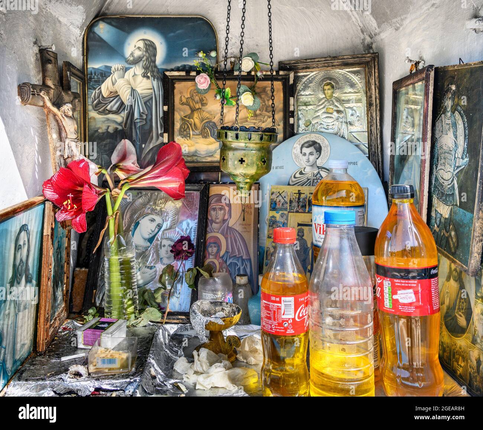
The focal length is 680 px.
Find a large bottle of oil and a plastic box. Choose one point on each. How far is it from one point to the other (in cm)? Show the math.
Large bottle of oil: at (407, 299), depth ~ 92.8 cm
Plastic box: at (100, 331), depth ~ 105.4 cm
Offset across the image ~ 45.2 cm
Depth offset = 105.4 - 92.8 = 12.6 cm
Straight-line distance = sqrt(offset across the image**2 + depth offset**2) = sqrt(45.2**2 + 12.6**2) = 46.9 cm
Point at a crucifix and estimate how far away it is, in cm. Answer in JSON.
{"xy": [54, 110], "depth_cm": 116.5}
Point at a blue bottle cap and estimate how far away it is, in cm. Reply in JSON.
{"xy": [339, 217], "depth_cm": 89.7}
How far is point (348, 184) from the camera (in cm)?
109.8
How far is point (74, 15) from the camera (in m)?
1.289
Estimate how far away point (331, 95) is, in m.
1.346
